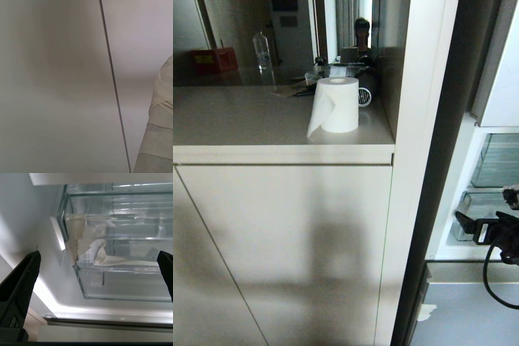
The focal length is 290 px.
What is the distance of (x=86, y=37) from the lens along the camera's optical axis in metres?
0.545

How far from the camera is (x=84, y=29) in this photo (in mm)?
533

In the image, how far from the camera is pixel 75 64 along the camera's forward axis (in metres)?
0.597

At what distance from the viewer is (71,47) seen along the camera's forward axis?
0.567m

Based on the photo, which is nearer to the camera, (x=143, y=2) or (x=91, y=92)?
(x=143, y=2)

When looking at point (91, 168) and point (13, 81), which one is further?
point (91, 168)

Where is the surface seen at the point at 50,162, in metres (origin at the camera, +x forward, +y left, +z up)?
(0.894, 0.097, -0.216)

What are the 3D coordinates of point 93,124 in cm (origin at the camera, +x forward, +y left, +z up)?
(74.1, -2.0, -9.1)

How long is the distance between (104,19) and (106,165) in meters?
0.516

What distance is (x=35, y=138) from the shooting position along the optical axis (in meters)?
0.801

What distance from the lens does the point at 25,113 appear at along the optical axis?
72.5cm

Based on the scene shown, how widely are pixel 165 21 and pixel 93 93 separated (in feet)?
0.778

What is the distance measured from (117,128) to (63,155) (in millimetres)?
195

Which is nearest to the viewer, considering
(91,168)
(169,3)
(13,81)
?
(169,3)

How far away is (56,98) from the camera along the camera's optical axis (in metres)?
0.680

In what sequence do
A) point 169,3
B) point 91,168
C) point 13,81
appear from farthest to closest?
point 91,168 > point 13,81 > point 169,3

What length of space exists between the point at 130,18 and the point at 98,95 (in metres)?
0.212

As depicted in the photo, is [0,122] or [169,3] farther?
[0,122]

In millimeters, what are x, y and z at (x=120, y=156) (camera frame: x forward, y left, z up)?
(853, -96, -198)

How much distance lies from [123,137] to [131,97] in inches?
6.24

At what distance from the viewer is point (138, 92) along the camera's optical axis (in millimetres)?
640

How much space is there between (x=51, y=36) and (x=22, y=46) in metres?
0.060

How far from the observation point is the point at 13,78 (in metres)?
0.642
